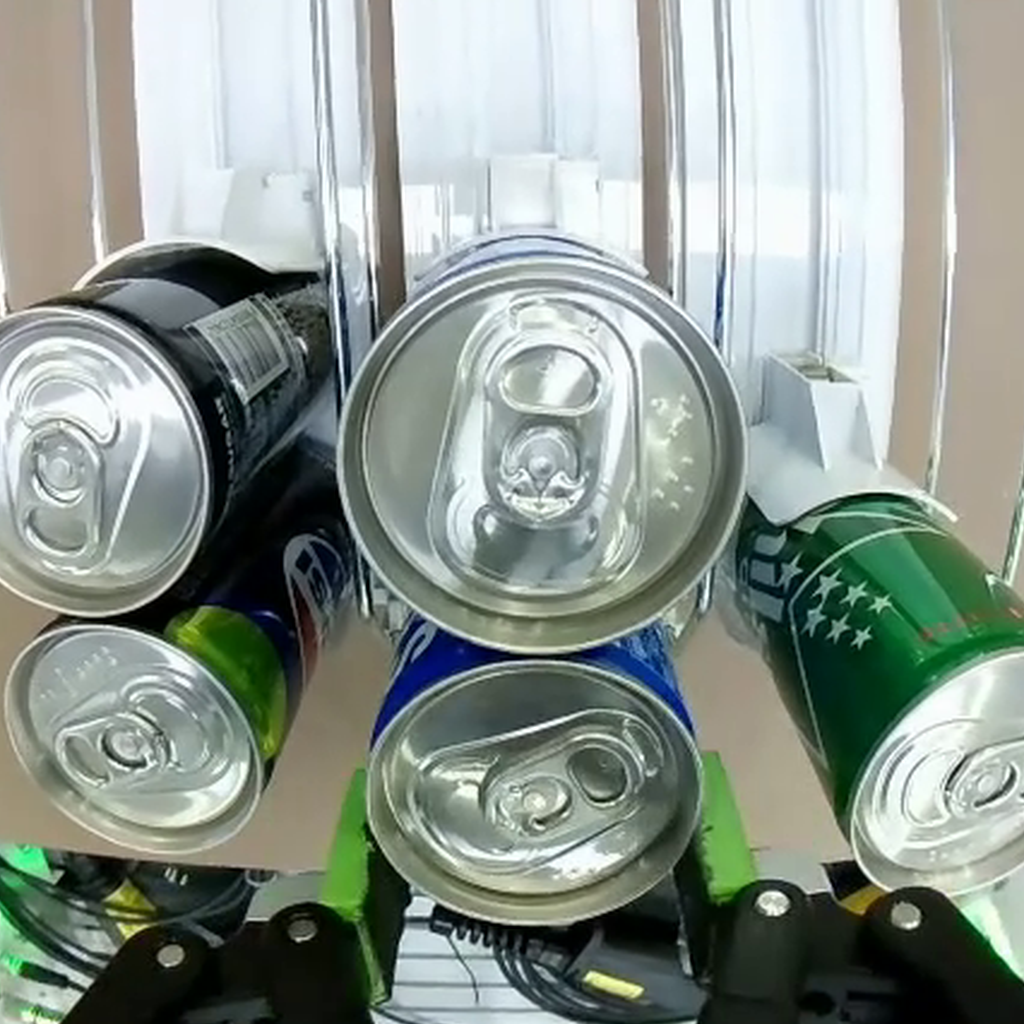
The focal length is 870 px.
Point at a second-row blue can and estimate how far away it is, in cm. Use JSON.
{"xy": [532, 782], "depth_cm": 12.6}
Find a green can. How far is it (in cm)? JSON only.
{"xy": [948, 715], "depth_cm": 11.9}
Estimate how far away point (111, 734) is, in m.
0.15
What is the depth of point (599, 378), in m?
0.10
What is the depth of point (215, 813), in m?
0.15
